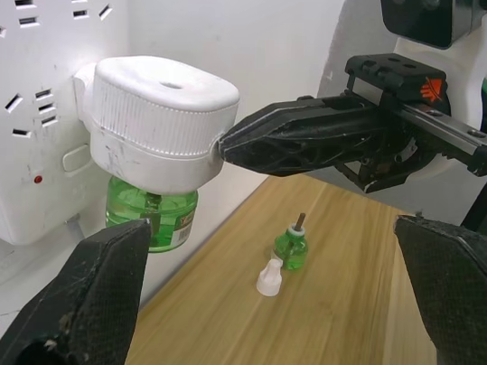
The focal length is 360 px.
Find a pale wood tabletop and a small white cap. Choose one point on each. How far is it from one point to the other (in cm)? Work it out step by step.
Pale wood tabletop: pixel (336, 344), depth ≈ 35.9 cm
Small white cap: pixel (270, 276), depth ≈ 38.9 cm
Gap across the image ≈ 9.0 cm
Depth gap = 38.9 - 35.9 = 3.0 cm
Straight-line distance = √(gap across the image² + depth gap²) = √(9.0² + 3.0²) = 9.5 cm
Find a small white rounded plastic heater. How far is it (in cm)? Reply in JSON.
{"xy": [160, 117], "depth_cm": 12.2}
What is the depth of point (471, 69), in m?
0.149
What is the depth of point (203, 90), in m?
0.136
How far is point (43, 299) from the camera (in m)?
0.064
